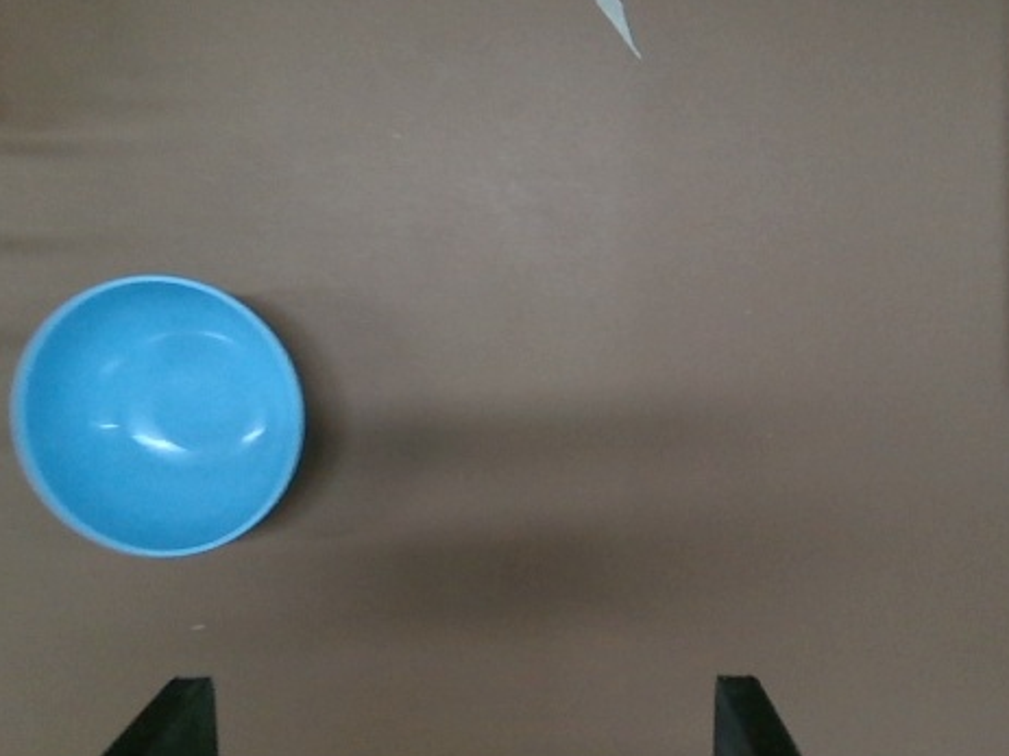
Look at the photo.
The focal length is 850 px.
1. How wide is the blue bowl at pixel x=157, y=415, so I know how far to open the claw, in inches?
5.4
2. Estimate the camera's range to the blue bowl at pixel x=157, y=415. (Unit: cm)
43.6
